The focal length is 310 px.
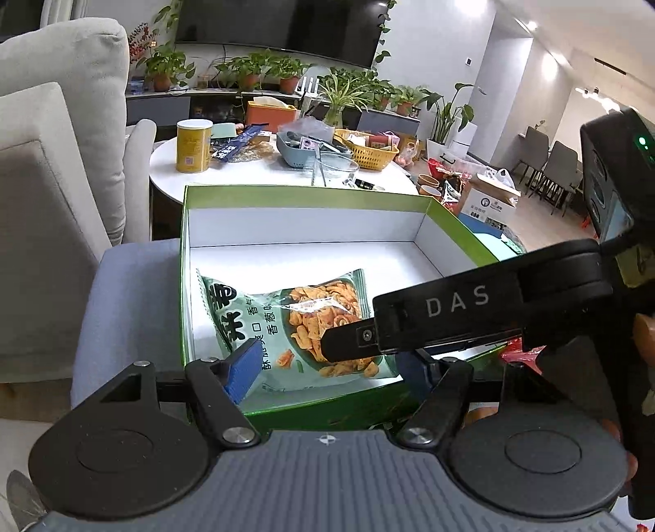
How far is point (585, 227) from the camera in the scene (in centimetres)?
327.7

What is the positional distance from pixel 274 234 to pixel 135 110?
1990 millimetres

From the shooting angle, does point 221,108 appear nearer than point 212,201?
No

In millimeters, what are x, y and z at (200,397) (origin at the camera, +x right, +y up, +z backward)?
(-35, -34, -75)

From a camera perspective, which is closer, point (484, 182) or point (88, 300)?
point (88, 300)

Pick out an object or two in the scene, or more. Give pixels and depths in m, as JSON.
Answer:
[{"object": "blue-grey cushioned seat", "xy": [131, 286], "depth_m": 0.230}]

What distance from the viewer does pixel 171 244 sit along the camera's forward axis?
0.286 m

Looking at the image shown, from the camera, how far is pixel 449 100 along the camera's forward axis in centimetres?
265.9

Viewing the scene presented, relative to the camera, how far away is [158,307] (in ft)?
0.726

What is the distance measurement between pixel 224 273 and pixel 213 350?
8.4 cm

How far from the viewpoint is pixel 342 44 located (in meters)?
1.951

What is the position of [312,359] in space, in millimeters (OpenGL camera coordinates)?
(-8, -47, -165)

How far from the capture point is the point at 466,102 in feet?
9.315

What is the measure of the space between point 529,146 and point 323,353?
4.494 m

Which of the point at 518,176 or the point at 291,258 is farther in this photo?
the point at 518,176

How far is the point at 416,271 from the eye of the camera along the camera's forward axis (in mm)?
337

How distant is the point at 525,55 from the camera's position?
104.86 inches

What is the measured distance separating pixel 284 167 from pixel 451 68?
2.912 m
